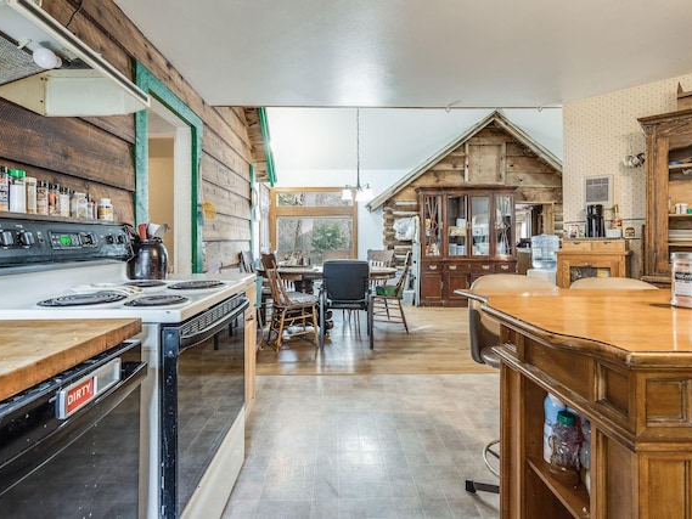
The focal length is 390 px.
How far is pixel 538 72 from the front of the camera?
2.97 m

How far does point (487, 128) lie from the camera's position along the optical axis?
7.10 meters

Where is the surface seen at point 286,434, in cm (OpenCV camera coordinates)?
(-34, 101, 222)

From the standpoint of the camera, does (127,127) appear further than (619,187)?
No

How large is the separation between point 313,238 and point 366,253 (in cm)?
106

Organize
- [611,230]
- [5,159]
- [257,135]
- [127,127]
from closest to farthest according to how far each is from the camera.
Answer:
[5,159]
[127,127]
[611,230]
[257,135]

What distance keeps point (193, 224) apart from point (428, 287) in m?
4.46

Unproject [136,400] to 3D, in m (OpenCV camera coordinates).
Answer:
(-0.54, 0.37, 0.99)

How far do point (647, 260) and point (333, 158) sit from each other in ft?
16.3

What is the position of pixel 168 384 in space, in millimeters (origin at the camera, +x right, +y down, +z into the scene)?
(-500, 353, 1078)

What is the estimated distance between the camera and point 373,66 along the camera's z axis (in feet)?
9.18

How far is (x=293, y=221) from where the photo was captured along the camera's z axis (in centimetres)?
732

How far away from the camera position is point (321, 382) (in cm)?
302

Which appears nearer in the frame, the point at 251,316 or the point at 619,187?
the point at 251,316

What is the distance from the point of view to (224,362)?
1.52 meters

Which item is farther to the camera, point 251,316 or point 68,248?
point 251,316

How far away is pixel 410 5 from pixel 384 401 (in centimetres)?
242

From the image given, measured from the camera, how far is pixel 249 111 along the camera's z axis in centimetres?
476

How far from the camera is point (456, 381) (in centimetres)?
309

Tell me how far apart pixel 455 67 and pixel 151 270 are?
250 centimetres

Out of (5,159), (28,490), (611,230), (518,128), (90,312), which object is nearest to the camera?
(28,490)

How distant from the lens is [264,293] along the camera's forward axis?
4.64m

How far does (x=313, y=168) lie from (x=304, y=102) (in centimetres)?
361
